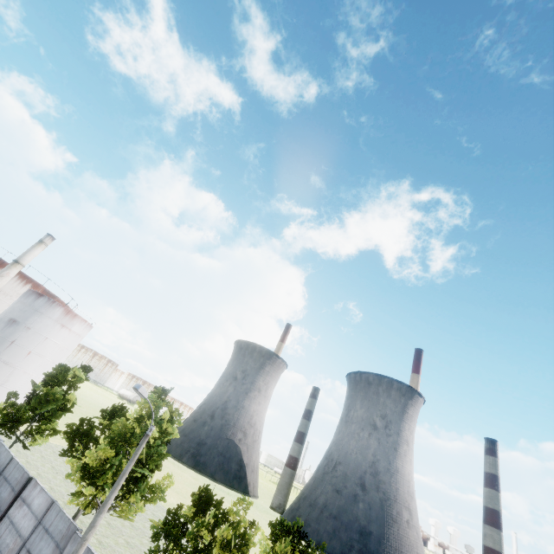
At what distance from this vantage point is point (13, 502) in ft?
52.2

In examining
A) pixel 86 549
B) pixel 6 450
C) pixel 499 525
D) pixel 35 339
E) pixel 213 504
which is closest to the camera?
pixel 86 549

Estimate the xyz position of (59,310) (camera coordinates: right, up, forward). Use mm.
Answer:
(-39150, -5993, 49812)

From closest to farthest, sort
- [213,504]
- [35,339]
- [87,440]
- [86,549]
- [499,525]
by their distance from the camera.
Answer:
[86,549] < [213,504] < [87,440] < [35,339] < [499,525]

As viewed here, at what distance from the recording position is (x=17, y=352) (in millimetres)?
45375

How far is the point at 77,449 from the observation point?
21.4 m

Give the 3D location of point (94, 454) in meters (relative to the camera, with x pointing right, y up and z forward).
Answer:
(-10.32, -10.03, 15.70)

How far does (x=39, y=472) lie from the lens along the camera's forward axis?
94.2 ft

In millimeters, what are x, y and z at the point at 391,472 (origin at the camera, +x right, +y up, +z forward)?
(29217, -49725, 70562)

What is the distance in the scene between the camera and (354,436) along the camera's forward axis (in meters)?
77.7

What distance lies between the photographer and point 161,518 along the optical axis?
33094 mm

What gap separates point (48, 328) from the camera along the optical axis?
48.4m

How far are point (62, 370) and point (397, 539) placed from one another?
251ft

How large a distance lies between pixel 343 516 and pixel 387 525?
9.76 meters

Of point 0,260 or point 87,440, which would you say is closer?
point 87,440

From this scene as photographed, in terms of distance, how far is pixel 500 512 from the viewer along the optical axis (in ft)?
216

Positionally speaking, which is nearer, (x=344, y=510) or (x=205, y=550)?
(x=205, y=550)

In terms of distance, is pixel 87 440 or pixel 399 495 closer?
pixel 87 440

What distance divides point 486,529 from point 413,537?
17.9 metres

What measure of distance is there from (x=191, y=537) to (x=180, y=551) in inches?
31.6

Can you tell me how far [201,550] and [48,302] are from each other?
5268 centimetres

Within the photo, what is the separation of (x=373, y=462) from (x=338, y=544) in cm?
1939

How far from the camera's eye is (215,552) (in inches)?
524
